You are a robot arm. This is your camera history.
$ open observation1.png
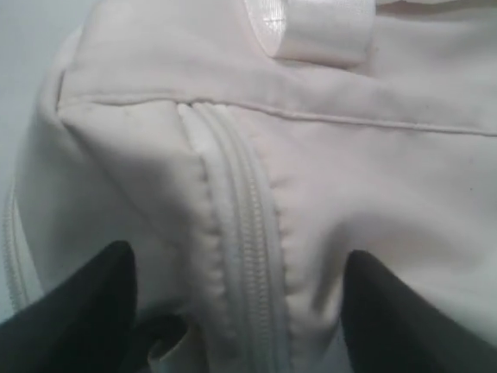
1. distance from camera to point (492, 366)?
2.8 inches
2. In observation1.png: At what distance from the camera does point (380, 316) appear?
3.7 inches
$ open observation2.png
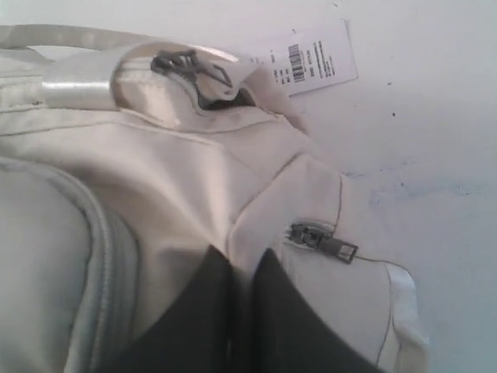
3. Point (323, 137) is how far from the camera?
12.2 inches
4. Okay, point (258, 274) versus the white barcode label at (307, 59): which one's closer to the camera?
Point (258, 274)
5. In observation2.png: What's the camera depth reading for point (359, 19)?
12.2 inches
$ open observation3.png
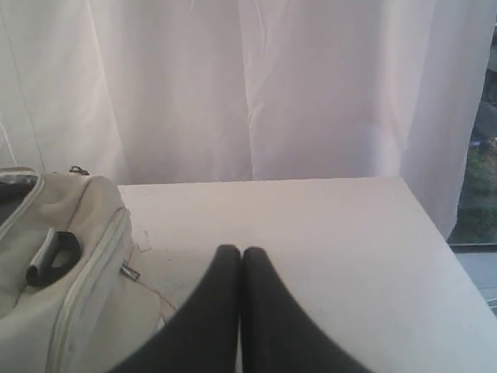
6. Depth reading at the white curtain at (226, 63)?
28.0 inches
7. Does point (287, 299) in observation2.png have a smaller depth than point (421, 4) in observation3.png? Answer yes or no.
Yes
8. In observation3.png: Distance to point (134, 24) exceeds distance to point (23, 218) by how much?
14.1 inches
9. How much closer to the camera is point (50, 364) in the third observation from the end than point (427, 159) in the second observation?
8.6 inches
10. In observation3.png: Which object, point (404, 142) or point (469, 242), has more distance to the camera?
Point (469, 242)
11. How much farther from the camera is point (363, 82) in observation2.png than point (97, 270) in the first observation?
8.2 inches
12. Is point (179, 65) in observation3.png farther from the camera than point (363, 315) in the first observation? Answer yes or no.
Yes
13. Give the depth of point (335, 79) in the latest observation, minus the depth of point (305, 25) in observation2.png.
16.1 inches
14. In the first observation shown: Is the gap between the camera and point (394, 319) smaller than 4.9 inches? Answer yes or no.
Yes
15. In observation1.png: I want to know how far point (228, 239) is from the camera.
4.1 inches
